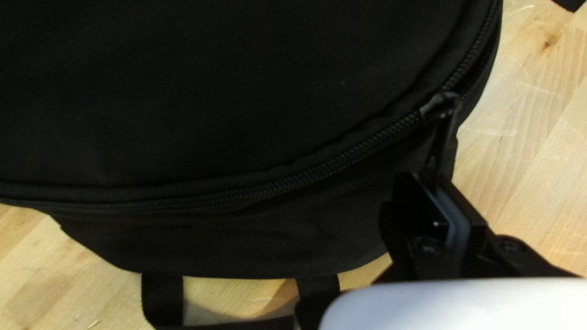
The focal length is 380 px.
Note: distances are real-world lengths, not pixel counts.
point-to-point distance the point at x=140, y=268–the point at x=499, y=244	0.191 m
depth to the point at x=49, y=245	0.261 m
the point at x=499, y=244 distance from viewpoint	0.120 m
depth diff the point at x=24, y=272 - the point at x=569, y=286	0.170 m
